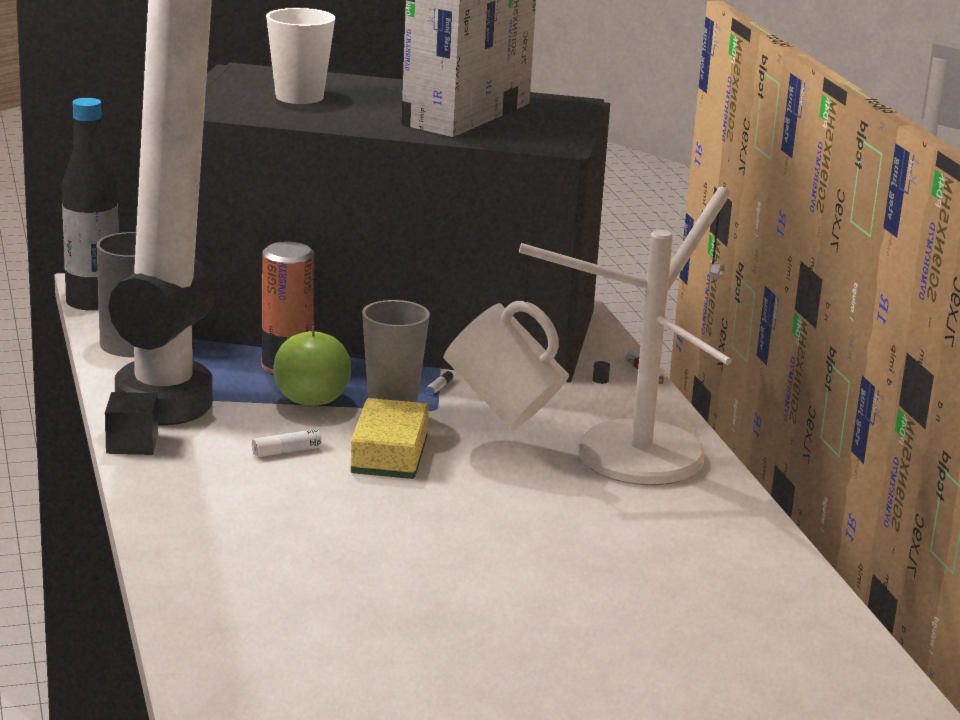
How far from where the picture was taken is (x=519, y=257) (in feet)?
6.573

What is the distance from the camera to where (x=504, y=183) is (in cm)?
197.4

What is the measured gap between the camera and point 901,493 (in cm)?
196.2

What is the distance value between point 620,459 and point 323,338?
325 mm

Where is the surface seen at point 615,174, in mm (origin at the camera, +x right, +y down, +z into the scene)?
(381, -522, 5481)

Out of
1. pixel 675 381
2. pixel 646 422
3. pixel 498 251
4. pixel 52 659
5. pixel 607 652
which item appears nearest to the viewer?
pixel 607 652

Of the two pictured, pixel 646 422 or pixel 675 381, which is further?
pixel 675 381

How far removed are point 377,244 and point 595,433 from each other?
1.027 ft

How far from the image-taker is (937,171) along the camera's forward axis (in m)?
1.850

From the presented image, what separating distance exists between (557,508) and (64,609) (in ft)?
4.105

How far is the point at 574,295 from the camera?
2.014 m

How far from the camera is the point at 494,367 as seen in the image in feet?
6.025

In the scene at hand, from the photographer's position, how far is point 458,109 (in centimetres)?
199.0

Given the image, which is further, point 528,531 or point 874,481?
point 874,481

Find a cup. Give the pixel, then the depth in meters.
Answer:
[394, 348], 1.897 meters

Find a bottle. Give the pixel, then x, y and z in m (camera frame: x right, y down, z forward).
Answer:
(86, 205), at (-0.427, -0.168, 2.113)

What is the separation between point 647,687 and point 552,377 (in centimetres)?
39.3

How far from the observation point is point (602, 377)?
2.051m

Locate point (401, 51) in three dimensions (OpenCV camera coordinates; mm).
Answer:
(-106, -415, 2622)
